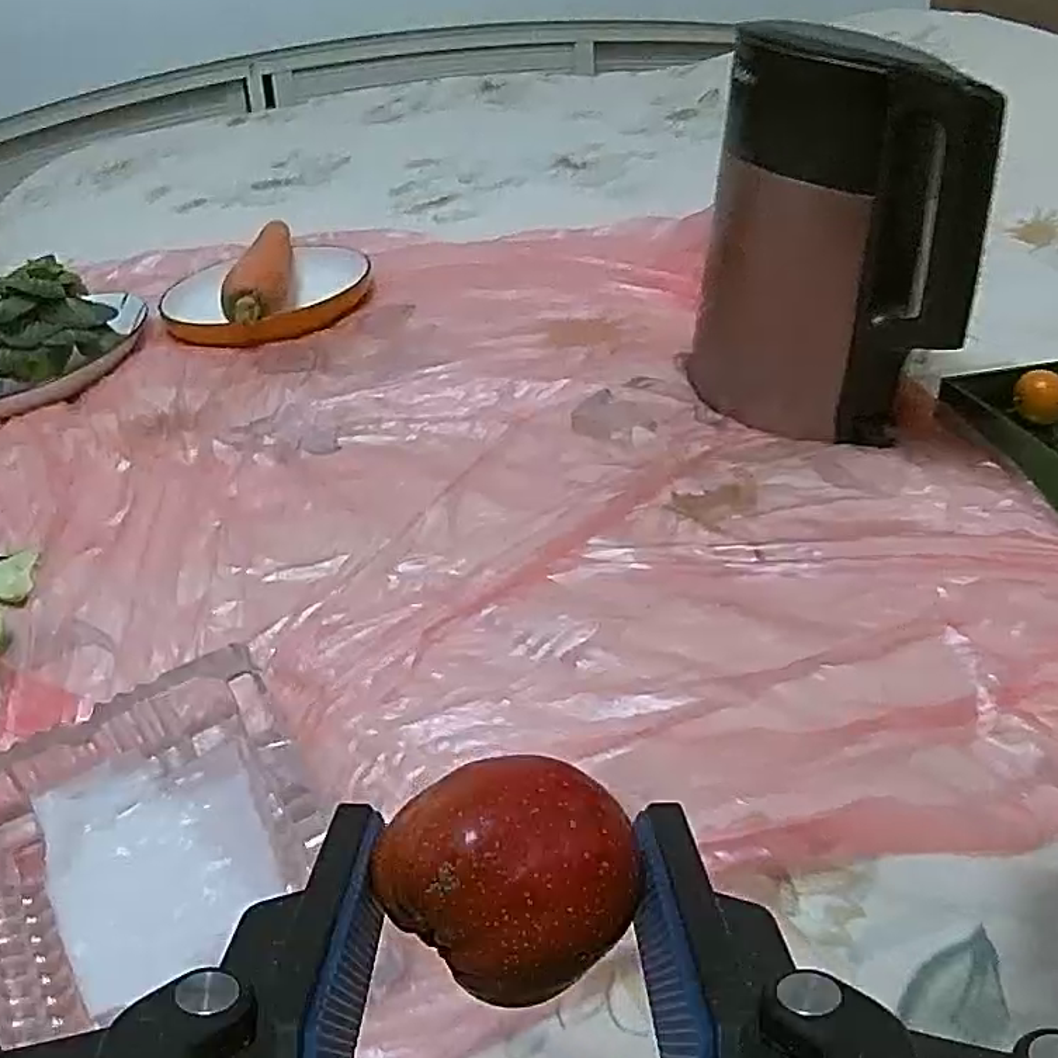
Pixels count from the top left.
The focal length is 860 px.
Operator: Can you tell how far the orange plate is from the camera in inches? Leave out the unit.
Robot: 25.5
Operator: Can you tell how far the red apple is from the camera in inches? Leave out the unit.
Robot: 3.9
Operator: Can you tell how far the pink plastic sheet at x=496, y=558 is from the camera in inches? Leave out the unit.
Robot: 14.9
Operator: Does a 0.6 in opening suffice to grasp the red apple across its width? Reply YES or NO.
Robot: NO
